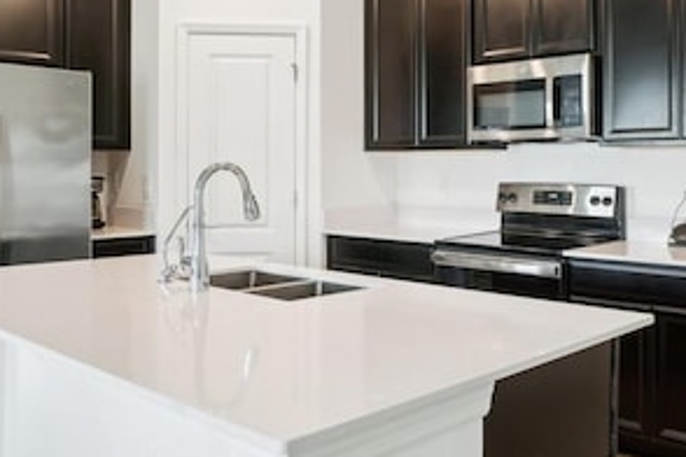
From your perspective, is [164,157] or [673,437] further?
[164,157]

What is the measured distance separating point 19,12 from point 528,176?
2.84m

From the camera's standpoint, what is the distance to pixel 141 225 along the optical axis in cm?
465

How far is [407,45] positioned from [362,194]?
958mm

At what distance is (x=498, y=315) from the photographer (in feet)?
5.94

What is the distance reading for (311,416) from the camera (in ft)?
3.67

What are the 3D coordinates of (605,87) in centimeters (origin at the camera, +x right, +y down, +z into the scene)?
(122, -65, 338)

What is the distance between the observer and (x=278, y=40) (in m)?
4.46

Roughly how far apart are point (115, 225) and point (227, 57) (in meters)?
1.28

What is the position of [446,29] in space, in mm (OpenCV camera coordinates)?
(577, -1101, 4115)

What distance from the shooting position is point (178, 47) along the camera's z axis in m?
4.40

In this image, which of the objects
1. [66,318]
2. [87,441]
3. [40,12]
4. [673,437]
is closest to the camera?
[66,318]

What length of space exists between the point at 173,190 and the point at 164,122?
0.38m

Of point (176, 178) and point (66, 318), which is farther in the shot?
point (176, 178)

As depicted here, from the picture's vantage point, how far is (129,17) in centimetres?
464

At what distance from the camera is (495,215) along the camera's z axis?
4351mm

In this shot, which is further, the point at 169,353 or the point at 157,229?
the point at 157,229

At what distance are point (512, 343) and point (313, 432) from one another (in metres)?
0.60

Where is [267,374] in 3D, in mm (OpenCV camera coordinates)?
(-121, 244, 1352)

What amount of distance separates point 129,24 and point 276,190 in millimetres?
1305

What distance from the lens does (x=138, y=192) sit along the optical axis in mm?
4697

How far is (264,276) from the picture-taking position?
267 centimetres

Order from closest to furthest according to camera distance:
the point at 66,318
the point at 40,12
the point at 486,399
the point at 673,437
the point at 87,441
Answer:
the point at 486,399 < the point at 66,318 < the point at 87,441 < the point at 673,437 < the point at 40,12
